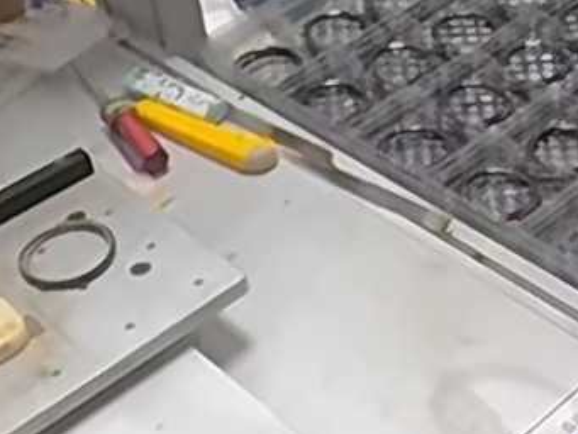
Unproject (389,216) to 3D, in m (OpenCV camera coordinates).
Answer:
(0.056, 0.000, 0.597)

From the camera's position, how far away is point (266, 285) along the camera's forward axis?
0.567 m

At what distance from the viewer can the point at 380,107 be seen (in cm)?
69.6

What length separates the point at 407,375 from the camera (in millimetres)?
504

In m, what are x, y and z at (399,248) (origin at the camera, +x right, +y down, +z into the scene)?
(0.060, 0.017, 0.578)

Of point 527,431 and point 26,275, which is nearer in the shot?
point 527,431

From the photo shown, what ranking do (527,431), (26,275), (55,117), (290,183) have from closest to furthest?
1. (527,431)
2. (26,275)
3. (290,183)
4. (55,117)

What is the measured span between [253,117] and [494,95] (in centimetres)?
15.5

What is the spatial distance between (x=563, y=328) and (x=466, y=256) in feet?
0.237

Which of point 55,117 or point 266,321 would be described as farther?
point 55,117

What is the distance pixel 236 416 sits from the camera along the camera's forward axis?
18.37 inches

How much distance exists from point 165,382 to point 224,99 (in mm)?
269

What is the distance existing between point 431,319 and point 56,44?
0.366 meters

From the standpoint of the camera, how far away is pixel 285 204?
2.037 ft

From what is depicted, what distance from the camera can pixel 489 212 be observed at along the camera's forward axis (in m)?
0.608

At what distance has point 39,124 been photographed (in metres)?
0.729

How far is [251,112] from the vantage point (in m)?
0.699

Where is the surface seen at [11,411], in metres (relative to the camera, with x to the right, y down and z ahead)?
(-0.120, 0.085, 0.472)

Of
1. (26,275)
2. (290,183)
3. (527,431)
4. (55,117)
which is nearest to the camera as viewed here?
(527,431)

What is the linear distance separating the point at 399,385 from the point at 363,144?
202 mm

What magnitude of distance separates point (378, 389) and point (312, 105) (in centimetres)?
25.7

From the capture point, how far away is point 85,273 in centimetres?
53.5
